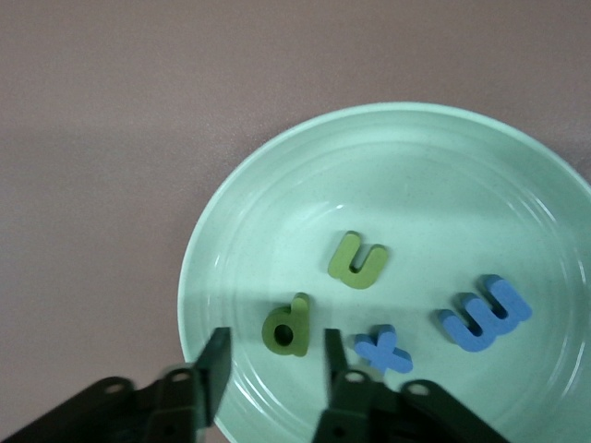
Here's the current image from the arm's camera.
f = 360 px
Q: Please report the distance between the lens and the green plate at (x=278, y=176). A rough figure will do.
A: approx. 17 centimeters
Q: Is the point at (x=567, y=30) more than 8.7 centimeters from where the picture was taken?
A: yes
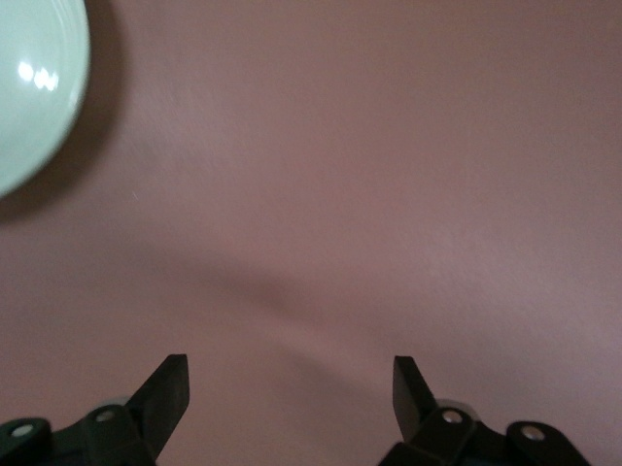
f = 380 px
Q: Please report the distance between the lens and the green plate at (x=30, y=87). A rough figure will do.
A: approx. 23 centimeters
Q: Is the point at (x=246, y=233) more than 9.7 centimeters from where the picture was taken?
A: yes
